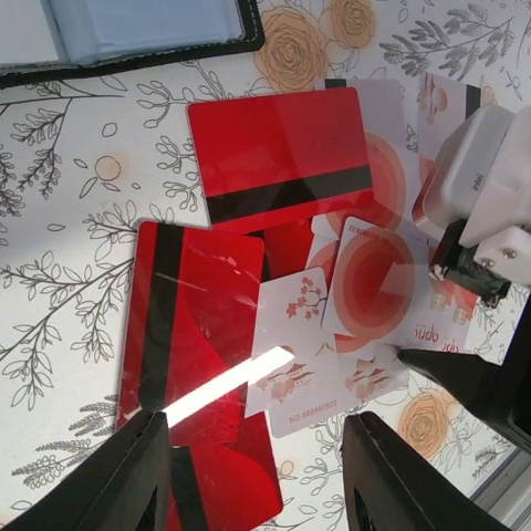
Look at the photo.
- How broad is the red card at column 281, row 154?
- 2.1 in
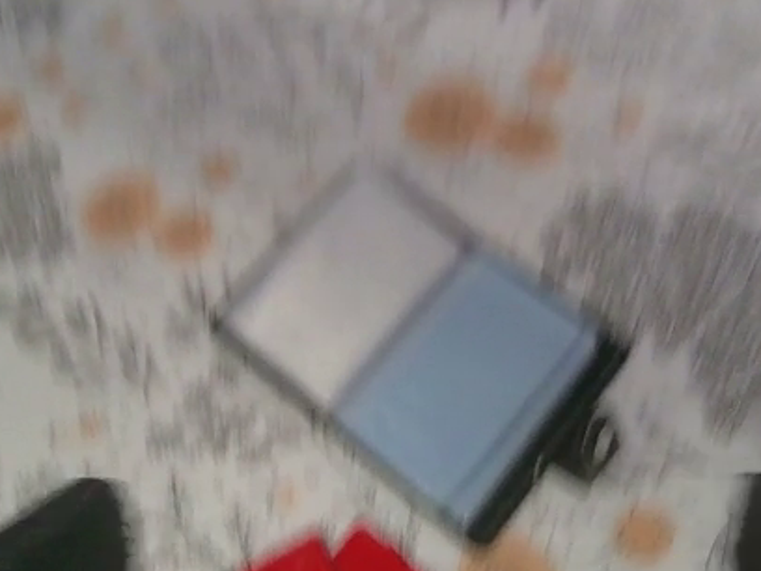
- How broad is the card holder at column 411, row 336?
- 4.4 in
